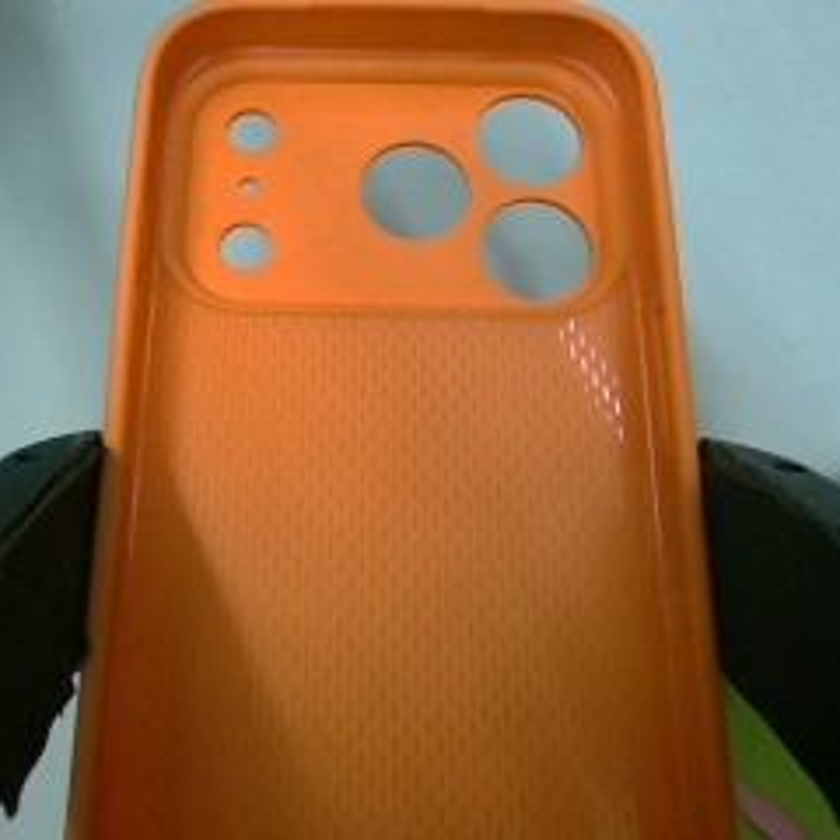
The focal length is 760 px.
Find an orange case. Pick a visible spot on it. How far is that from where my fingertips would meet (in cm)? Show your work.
Where the fingertips would meet: pixel (378, 464), depth ≈ 11.2 cm
Orange case: pixel (404, 645), depth ≈ 8.7 cm
Forward = object depth − fingertip depth = 8.7 − 11.2 = -2.5 cm
Right of the fingertips ≈ 0.1 cm
Down from the fingertips ≈ 1.9 cm
Total distance = √(forward² + right² + down²) = √((-2.5)² + 0.1² + 1.9²) = 3.1 cm
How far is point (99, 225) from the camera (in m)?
0.173
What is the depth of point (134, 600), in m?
0.088
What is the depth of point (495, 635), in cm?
8.7
